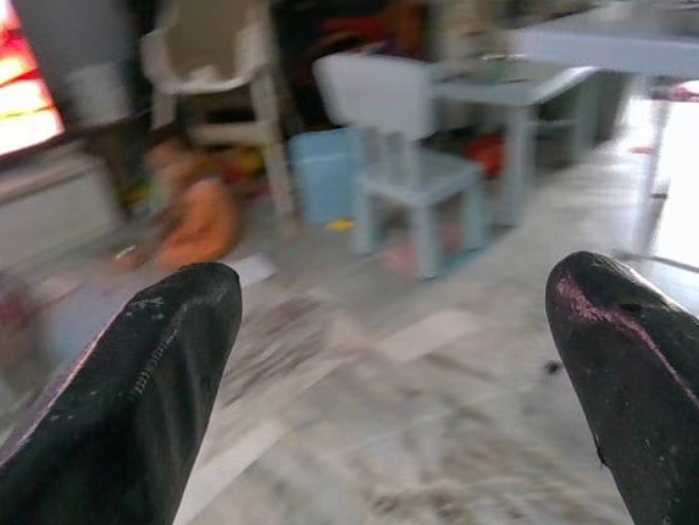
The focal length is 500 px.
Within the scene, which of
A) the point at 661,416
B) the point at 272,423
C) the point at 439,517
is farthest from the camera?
the point at 272,423

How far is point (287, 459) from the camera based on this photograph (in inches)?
40.06

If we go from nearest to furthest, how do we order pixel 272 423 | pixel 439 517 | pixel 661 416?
pixel 661 416 < pixel 439 517 < pixel 272 423

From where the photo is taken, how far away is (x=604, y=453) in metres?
0.076

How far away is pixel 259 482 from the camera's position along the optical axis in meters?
0.983

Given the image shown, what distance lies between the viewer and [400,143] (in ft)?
4.351

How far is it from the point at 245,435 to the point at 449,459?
432 millimetres

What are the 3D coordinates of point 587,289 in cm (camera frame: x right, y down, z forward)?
(4.0, 0.5, 8.2)

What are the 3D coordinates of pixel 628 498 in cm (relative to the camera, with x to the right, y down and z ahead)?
(4.1, 3.4, 7.1)

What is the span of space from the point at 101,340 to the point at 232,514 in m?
1.000

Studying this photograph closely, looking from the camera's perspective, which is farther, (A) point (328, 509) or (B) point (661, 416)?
(A) point (328, 509)

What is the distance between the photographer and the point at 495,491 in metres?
0.926

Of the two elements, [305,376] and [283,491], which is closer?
[283,491]

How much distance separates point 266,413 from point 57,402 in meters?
1.115

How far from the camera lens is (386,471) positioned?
3.211 feet

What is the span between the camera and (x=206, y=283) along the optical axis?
8.9cm

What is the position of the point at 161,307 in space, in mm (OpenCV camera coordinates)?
(-28, 7, 75)

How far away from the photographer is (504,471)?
3.132 feet

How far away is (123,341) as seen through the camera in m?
0.066

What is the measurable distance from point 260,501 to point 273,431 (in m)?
0.154

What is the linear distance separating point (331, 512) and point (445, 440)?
0.270 metres

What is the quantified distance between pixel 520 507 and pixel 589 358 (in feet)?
3.162

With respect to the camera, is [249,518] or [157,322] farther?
[249,518]
